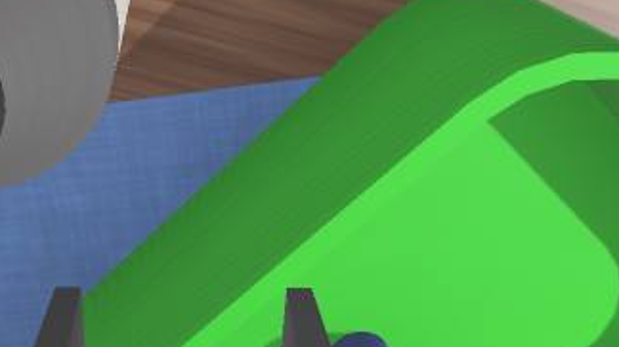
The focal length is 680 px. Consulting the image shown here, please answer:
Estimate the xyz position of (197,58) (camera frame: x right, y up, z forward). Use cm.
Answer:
(-3.6, 3.7, 21.1)

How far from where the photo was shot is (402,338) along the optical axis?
10.96 inches

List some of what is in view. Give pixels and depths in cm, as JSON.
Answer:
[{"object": "bin", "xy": [486, 264], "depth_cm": 26.8}]

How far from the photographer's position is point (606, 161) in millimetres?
255

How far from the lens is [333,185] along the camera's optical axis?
6.95 inches

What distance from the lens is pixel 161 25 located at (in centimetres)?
20.4

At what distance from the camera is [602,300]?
0.940ft

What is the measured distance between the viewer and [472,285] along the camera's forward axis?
0.891 ft

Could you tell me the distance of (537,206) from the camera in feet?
0.85

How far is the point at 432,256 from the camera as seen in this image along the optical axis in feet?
0.86
